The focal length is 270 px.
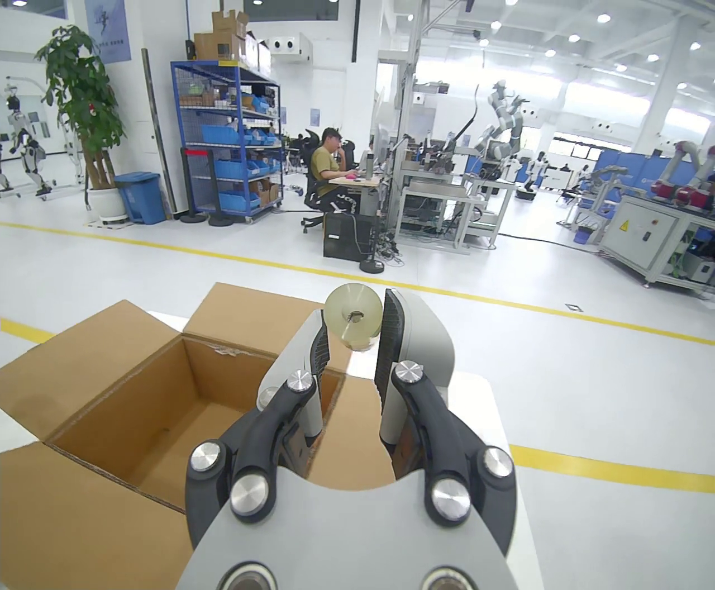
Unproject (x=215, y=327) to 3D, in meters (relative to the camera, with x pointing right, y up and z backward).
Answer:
(-0.233, -0.058, -0.453)

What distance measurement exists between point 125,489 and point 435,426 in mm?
345

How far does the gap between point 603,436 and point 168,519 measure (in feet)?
5.303

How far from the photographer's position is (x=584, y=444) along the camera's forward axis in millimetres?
1095

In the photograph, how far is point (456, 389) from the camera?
0.580m

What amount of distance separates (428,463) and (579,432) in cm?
156.4

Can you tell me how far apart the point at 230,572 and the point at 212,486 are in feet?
0.058

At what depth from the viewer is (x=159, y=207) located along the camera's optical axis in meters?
3.043

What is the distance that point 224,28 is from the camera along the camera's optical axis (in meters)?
2.339

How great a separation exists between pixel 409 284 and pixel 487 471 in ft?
7.046

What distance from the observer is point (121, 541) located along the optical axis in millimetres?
220

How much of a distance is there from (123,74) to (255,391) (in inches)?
147.11

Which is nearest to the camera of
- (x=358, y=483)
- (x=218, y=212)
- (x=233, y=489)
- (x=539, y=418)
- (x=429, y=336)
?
(x=233, y=489)

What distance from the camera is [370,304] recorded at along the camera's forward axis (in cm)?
12.2

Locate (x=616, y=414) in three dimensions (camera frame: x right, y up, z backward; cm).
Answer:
(128.1, -58.4, -122.5)

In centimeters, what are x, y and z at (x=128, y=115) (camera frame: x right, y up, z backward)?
(-236.9, 187.8, -261.3)

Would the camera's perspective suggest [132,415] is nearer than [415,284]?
Yes

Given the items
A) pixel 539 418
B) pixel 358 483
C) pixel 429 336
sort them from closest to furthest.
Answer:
pixel 429 336 < pixel 358 483 < pixel 539 418

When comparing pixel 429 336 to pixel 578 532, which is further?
pixel 578 532

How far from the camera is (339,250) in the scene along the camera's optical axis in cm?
258.5

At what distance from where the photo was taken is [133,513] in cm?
23.8

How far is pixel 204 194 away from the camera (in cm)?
319.4

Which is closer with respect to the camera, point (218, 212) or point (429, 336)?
point (429, 336)
